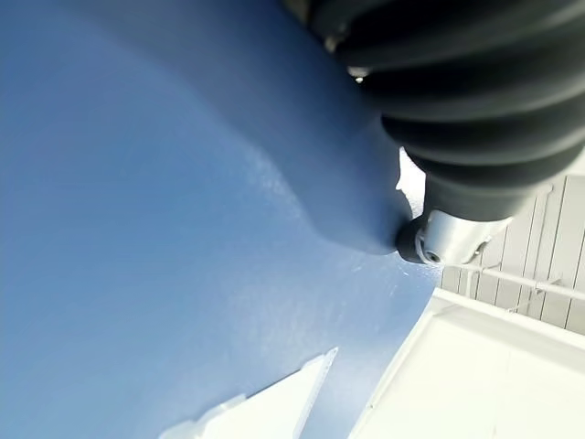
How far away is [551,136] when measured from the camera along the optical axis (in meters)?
0.06

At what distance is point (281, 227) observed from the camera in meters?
0.08

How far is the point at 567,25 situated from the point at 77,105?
0.08 meters

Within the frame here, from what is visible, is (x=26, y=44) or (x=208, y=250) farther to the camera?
(x=208, y=250)

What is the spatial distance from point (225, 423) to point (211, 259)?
0.214 feet

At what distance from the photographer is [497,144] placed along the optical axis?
0.199 feet

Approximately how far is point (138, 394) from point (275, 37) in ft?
0.29

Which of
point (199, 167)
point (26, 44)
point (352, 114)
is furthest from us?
point (352, 114)

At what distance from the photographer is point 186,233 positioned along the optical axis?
2.49 inches

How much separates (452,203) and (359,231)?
1.18 inches

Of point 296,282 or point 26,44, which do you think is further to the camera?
point 296,282

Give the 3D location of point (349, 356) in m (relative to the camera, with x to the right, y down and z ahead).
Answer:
(0.022, 0.053, 0.126)

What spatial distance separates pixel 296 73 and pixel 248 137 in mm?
19

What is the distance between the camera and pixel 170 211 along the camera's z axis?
0.197 feet

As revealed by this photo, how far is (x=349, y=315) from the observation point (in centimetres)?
11.4

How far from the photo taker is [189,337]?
73 millimetres

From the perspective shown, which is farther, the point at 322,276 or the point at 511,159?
the point at 322,276

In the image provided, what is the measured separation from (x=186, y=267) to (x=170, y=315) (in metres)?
0.01

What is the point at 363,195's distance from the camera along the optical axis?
96mm

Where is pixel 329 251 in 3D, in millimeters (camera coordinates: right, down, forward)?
(10, 5, 95)

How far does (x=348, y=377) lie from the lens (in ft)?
0.43

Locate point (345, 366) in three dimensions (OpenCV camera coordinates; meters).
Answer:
(0.021, 0.058, 0.126)

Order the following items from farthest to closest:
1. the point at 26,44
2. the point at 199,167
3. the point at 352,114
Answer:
1. the point at 352,114
2. the point at 199,167
3. the point at 26,44
